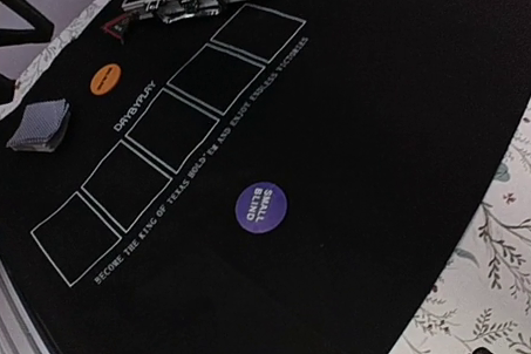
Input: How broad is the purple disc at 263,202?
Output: 5 cm
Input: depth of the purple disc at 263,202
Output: 35 cm
